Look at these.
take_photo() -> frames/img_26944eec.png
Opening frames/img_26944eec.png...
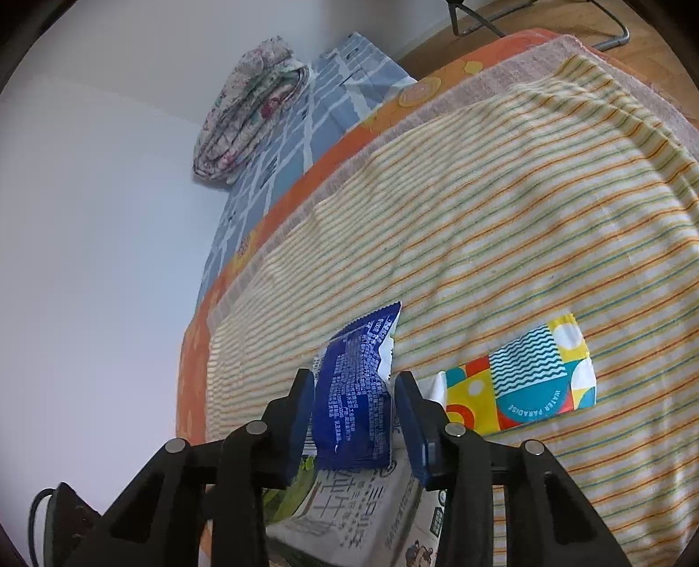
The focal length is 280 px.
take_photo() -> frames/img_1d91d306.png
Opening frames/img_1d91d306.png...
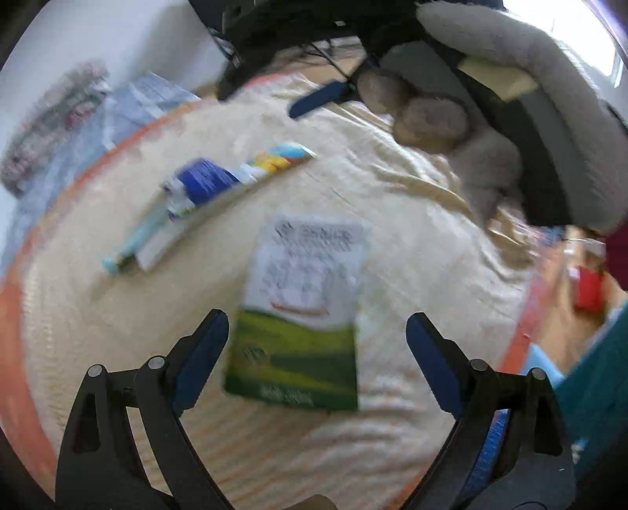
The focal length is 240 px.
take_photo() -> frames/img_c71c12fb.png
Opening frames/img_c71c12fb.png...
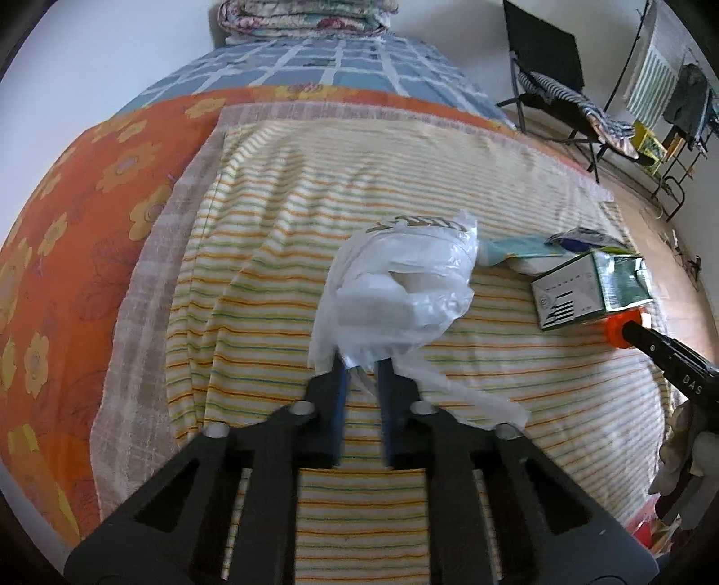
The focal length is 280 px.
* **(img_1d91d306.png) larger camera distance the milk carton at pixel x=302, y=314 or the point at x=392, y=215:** point at x=392, y=215
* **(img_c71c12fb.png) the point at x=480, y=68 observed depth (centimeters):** 117
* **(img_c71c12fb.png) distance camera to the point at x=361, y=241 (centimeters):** 12
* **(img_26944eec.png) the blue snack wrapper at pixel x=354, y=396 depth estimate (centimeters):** 12
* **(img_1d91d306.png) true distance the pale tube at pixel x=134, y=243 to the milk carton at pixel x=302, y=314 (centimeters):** 16
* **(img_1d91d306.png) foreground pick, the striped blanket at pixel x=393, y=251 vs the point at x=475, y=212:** point at x=475, y=212
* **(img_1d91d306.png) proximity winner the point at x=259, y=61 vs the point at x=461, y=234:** point at x=259, y=61
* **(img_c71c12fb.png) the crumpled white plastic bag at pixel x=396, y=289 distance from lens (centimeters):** 11
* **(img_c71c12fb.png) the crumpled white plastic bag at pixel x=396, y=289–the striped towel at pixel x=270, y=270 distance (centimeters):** 9
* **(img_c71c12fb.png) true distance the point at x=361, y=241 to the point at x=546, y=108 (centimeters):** 106
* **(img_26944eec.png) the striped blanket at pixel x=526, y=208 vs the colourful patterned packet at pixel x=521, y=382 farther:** striped blanket
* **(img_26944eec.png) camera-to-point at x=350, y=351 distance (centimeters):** 14
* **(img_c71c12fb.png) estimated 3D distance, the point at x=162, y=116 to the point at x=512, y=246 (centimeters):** 52
